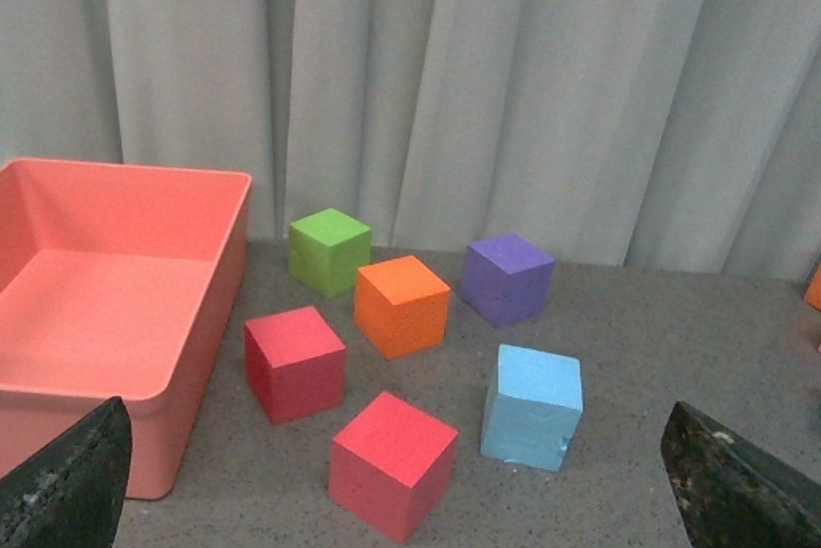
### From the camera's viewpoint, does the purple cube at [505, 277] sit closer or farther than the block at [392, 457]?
farther

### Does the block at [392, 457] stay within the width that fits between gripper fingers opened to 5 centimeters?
Nope.

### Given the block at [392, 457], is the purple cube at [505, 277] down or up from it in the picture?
up

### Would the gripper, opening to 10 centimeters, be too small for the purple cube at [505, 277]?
Nope.

